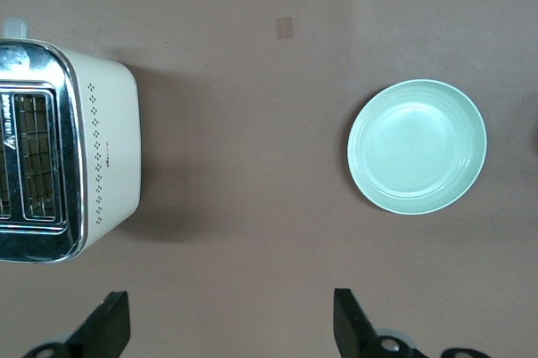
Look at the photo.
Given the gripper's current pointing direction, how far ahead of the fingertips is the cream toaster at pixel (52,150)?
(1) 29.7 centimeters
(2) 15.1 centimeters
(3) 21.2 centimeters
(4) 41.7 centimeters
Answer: (3) 21.2 centimeters
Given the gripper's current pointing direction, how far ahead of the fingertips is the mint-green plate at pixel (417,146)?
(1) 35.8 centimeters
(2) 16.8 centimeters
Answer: (1) 35.8 centimeters
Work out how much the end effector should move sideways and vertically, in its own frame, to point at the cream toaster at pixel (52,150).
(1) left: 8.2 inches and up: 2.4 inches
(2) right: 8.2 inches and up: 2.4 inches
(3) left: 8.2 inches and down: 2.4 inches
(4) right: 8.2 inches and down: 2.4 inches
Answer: (1) left: 8.2 inches and up: 2.4 inches
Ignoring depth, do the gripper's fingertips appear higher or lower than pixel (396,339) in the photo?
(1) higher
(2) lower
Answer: (1) higher
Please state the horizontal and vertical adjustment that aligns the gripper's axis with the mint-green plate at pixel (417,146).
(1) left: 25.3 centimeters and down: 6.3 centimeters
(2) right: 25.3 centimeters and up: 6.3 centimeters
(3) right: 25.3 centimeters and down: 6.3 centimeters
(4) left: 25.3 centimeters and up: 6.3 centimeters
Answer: (2) right: 25.3 centimeters and up: 6.3 centimeters
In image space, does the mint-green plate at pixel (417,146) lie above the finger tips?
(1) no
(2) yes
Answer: (2) yes
